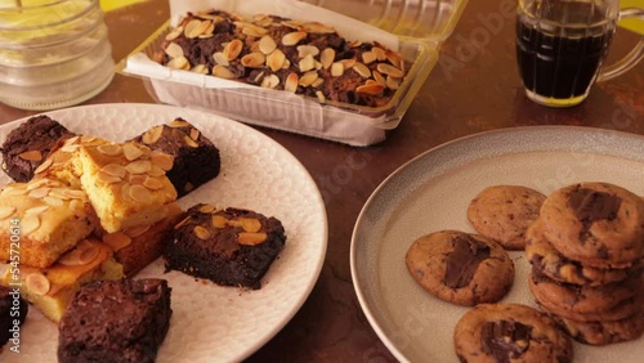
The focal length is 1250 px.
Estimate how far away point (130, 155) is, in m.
0.715
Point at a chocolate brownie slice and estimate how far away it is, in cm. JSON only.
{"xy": [226, 245], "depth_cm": 68.2}
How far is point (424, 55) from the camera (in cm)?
81.8
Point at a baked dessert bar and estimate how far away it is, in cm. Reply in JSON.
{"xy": [285, 57], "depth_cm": 79.9}
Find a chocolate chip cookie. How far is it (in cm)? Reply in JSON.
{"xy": [461, 267], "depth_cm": 65.7}
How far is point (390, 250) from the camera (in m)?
0.683
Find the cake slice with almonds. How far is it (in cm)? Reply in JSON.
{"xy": [125, 183], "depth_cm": 69.6}
